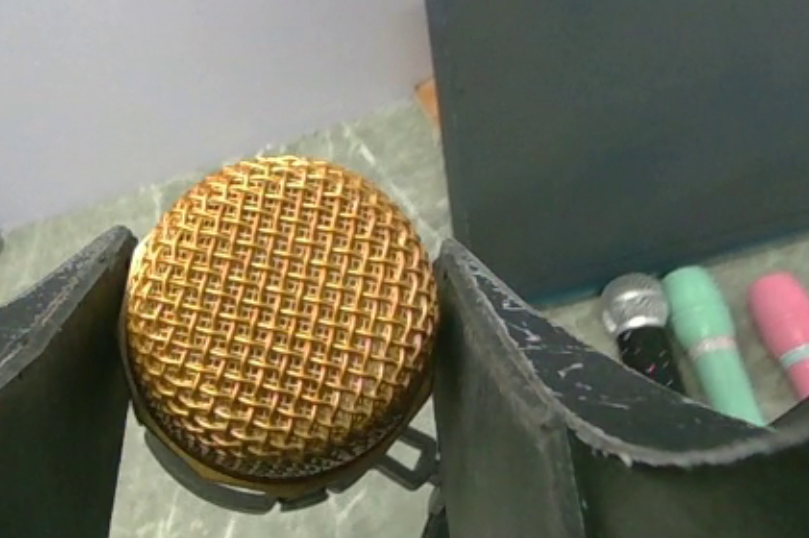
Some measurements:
Query: Measured side to side, is the gold microphone located at 283,304 larger than 100 millimetres?
[A] Yes
[B] No
Result: B
Query: Of the mint microphone located at 702,321 and the gold microphone located at 283,304, which lies nearer to the camera?
[A] the gold microphone
[B] the mint microphone
Result: A
